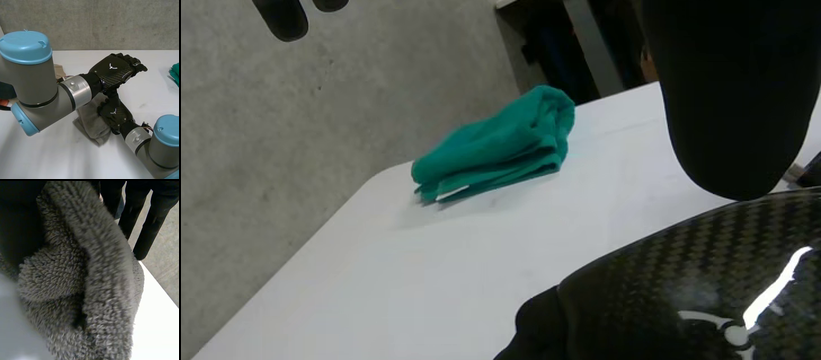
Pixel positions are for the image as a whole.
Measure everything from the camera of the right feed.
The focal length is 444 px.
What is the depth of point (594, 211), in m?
0.427
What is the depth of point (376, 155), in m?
0.963
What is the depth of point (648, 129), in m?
0.517
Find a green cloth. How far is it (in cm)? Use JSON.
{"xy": [495, 148], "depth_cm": 54.9}
